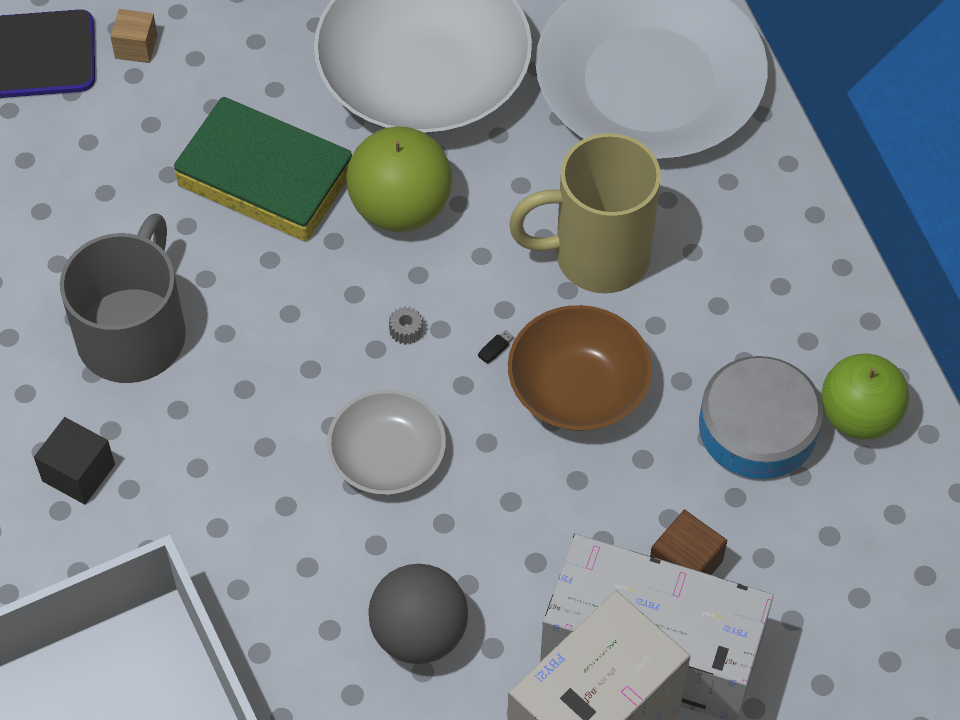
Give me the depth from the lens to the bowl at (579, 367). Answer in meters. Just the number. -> 1.67
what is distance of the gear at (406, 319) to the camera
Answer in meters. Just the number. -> 1.68
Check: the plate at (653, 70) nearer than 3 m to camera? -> Yes
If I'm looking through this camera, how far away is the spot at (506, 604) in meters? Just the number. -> 1.58
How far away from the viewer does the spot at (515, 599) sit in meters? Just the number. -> 1.58
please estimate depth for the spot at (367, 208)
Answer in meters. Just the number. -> 1.69
